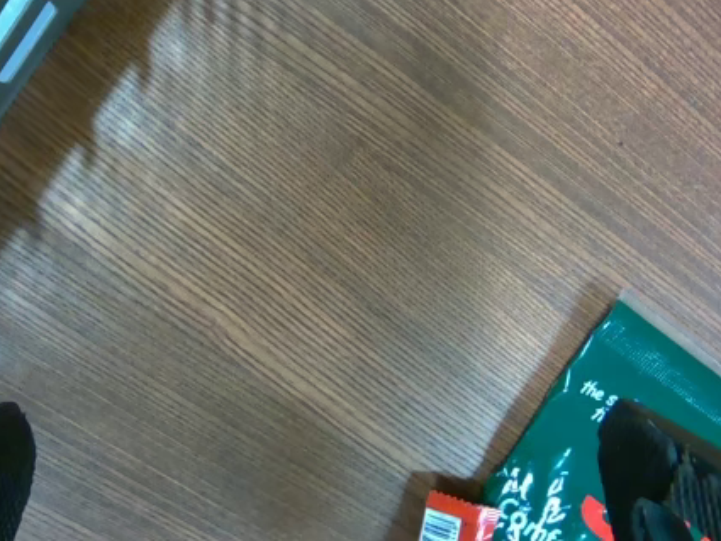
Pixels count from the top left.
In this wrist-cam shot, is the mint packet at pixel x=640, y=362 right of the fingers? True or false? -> True
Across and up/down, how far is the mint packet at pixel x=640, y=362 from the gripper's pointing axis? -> Right 0.148 m / down 0.090 m
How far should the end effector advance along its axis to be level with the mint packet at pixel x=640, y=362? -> 0.130 m
